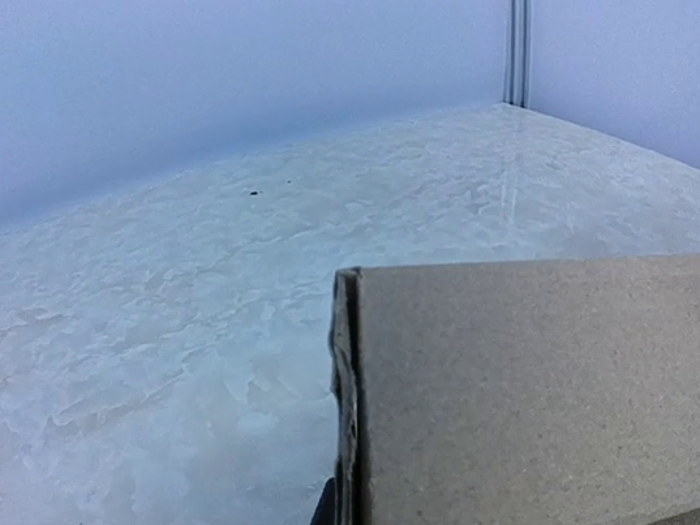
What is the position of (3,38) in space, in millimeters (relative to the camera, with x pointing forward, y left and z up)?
(342, 360, 233)

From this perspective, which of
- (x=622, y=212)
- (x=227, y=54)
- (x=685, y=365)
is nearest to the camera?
(x=685, y=365)

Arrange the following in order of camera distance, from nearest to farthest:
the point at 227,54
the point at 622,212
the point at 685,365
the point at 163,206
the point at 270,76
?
the point at 685,365, the point at 622,212, the point at 163,206, the point at 227,54, the point at 270,76

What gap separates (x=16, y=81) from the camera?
371 millimetres

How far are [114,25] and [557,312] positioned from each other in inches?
20.18

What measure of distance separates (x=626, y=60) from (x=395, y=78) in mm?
337

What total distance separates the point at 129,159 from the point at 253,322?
0.339 meters

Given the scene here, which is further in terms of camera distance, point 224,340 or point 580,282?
point 224,340

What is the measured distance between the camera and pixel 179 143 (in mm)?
504

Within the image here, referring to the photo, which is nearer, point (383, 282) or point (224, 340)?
point (383, 282)

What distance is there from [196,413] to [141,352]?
0.061 meters

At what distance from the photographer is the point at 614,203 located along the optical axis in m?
0.356

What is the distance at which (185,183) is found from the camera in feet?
1.483

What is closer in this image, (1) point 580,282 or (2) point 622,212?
(1) point 580,282

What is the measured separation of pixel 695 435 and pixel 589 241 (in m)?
0.295

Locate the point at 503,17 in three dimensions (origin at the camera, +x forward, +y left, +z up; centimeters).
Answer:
(65.2, -25.0, 40.1)

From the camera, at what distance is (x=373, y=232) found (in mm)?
333

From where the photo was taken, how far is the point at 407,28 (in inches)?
22.86

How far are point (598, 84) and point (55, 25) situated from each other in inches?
28.07

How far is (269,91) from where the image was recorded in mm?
531

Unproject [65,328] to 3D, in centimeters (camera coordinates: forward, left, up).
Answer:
(25.5, 18.2, -4.2)

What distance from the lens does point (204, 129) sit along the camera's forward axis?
0.512m

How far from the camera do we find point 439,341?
0.060 m
